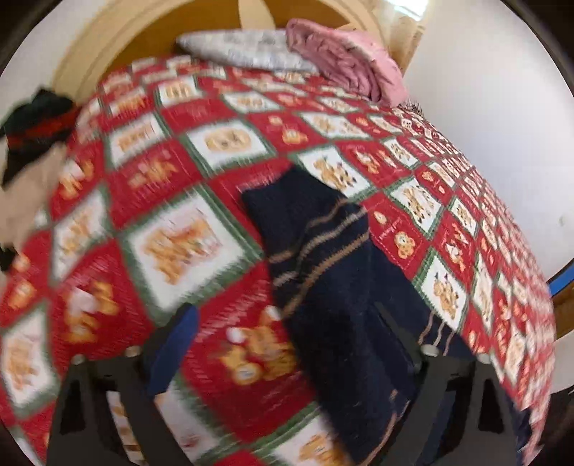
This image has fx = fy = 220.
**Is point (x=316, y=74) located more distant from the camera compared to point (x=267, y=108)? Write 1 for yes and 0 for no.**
1

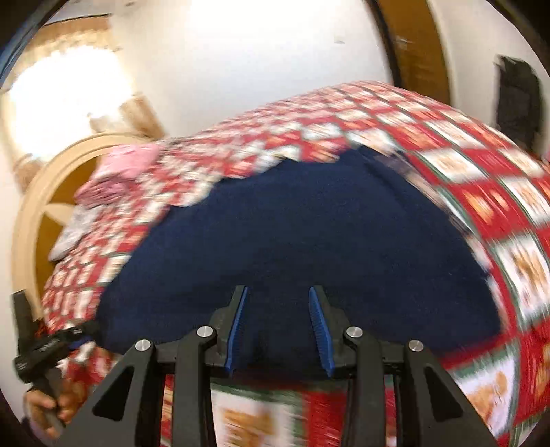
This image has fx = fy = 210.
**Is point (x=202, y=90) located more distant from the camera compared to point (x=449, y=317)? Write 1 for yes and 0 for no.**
1

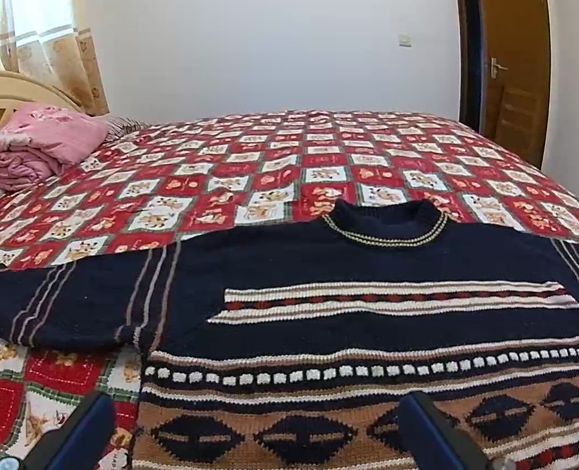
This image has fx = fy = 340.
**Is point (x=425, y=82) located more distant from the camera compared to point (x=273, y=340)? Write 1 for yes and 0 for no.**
1

